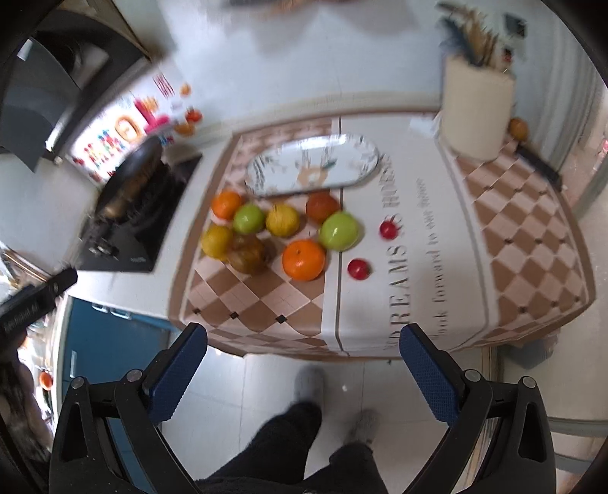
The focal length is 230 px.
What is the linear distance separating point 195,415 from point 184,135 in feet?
4.50

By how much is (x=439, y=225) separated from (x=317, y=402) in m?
0.90

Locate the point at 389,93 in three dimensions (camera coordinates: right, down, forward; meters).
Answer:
(0.230, -0.435, 0.475)

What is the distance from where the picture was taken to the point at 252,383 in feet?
3.37

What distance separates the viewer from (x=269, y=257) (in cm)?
38.8

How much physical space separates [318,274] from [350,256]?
0.06 m

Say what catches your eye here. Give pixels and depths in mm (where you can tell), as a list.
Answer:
- checkered cloth (532,236)
- cream utensil holder (476,112): 276 mm
- empty oval patterned plate (312,165): 457 mm

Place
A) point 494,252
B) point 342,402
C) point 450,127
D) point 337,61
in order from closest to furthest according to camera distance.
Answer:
point 494,252 < point 450,127 < point 337,61 < point 342,402

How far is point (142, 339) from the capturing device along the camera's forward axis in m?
1.02

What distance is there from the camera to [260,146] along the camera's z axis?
0.56 metres

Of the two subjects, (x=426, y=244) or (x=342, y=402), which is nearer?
(x=426, y=244)

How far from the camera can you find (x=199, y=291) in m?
0.40

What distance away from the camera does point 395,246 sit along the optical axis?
1.111ft

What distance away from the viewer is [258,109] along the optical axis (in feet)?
1.86

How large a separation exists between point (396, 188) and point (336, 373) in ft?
2.81

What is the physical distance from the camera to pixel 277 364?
3.423 feet

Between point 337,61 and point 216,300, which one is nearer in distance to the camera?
point 216,300

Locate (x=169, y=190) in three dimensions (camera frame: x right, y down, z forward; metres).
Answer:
(-0.387, -0.198, 0.586)
